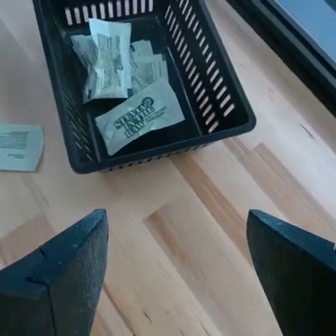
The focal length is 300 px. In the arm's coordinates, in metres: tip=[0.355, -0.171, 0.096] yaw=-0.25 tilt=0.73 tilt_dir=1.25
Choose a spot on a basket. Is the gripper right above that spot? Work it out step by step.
Basket: at (218, 89)
Where the gripper would land: (160, 250)
Error right in the picture ~ 0.036 m
Error up in the picture ~ 0.104 m
Picture right, in the arm's axes = (cos(yaw), sin(yaw)) = (cos(-0.25), sin(-0.25)) = (0.969, -0.247)
Picture up, in the arm's axes = (-sin(yaw), cos(yaw)) = (0.247, 0.969)
Move = error right * picture right + error up * picture up = 0.036 * (0.969, -0.247) + 0.104 * (0.247, 0.969) = (0.061, 0.092) m
Target = tip + move = (0.355, -0.171) + (0.061, 0.092) = (0.416, -0.079) m
Distance to move = sqrt(0.061**2 + 0.092**2) = 0.110 m
Lined up (within 0.02 m)? 0.110 >= 0.02, so no
